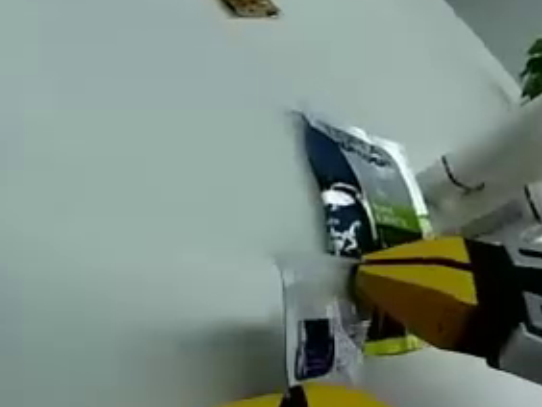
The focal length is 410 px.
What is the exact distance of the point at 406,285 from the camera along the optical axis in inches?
5.66

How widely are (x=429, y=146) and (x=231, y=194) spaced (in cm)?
26.5

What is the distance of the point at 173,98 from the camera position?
0.647ft

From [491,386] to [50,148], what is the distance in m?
0.337

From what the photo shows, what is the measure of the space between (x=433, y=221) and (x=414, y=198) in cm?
3.1

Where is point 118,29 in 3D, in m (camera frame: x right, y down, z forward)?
(-0.082, -0.093, 0.193)

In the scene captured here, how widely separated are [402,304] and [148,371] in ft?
0.319

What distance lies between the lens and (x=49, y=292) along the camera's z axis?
0.120m

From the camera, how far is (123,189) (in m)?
0.157

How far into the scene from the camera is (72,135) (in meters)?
0.152

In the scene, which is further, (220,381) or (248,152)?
(248,152)

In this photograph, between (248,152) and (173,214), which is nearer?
(173,214)

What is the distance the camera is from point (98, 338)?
0.409 feet

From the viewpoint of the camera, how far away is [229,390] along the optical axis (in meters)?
0.146

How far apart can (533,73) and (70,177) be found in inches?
46.09

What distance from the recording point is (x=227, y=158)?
202 mm

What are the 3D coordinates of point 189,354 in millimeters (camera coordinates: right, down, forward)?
(-31, 57, 143)

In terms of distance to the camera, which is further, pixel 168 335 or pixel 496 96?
pixel 496 96

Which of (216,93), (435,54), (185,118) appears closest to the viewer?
(185,118)

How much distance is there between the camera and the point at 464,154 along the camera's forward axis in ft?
0.937

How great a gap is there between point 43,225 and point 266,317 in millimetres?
100

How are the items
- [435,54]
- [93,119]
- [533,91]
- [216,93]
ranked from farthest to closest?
[533,91]
[435,54]
[216,93]
[93,119]

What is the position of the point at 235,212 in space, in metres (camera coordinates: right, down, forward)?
(-0.017, 0.004, 0.189)
